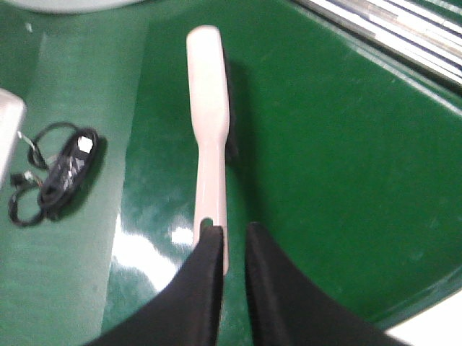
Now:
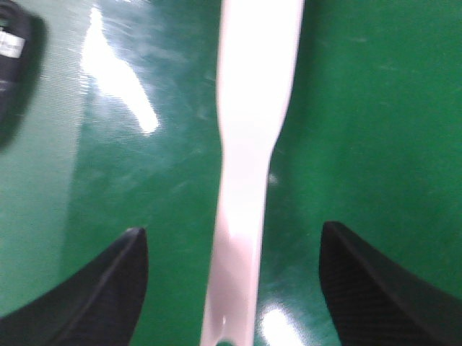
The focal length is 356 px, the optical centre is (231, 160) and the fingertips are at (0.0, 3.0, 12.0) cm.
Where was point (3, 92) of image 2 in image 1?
[81, 167]
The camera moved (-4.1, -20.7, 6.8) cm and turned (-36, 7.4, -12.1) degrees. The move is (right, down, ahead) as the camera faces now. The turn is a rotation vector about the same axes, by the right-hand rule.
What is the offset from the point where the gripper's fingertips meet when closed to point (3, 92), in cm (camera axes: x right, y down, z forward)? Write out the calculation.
In image 1: (81, 167)
Lens distortion: small
With the camera's turn undone = (81, 167) rotated by (36, -7.4, 12.1) degrees = (4, -152)
Shift in y = -152 − 92 = -244 px
Pixels from centre = -152 − 160 = -312 px
Depth = (focal length × move down − pixels from centre × move ahead) ÷ shift = (356 × (-20.7) − (-312) × 6.8) ÷ (-244) = (-7369.2 − (-2121.6)) ÷ (-244) = -5247.6 ÷ (-244) = 21.5 cm
Right of the camera ≈ -13.6 cm
Down from the camera ≈ -4.1 cm
From the fingertips = (right, down, depth) − fingertips = (-13.6, -4.1, 21.5) − (0.0, 3.0, 12.0) = (-13.6, -7.1, 9.5) cm
Would the fingertips close on that exact spot? no
